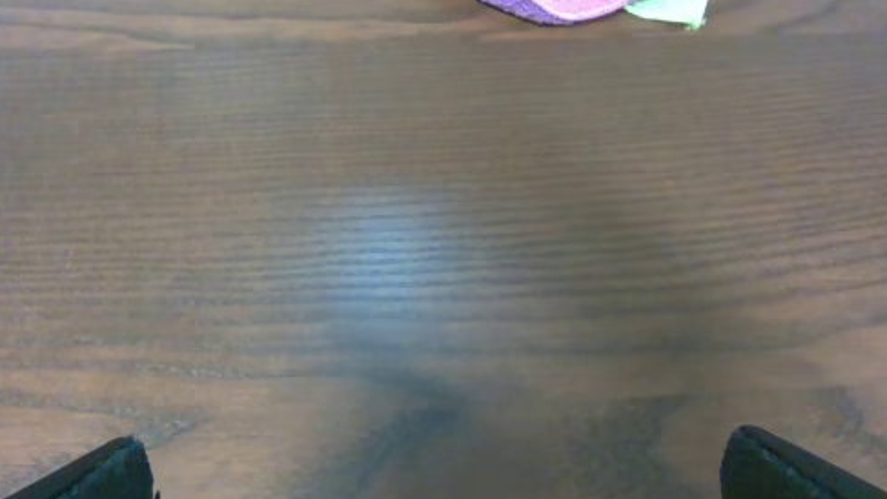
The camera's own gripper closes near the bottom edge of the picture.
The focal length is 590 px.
**The lime-green cloth at (x=676, y=2) closer than 0.4m to the fingertips? Return a boolean.**
true

